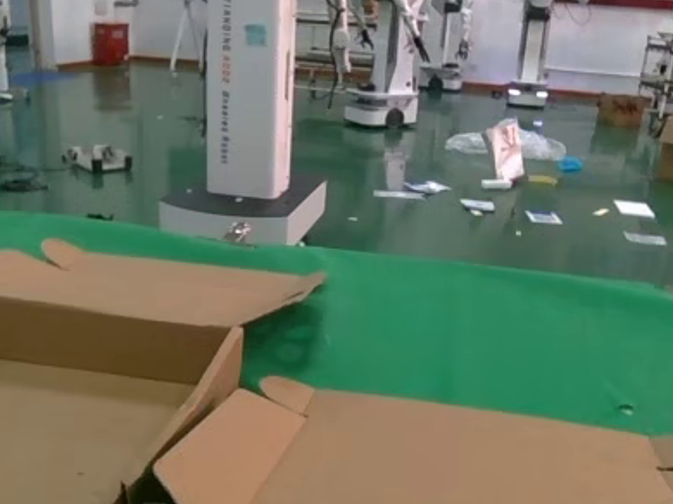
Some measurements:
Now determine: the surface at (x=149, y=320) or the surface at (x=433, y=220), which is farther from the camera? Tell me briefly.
The more distant is the surface at (x=433, y=220).
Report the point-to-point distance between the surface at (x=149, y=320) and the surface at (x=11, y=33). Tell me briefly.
Approximately 23.0 ft.
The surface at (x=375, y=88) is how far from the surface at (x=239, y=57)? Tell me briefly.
roughly 10.3 ft
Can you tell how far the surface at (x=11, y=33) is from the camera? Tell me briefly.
The camera is 21.2 ft from the surface at (x=11, y=33).
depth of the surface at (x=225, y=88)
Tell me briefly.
Looks like 8.3 ft.
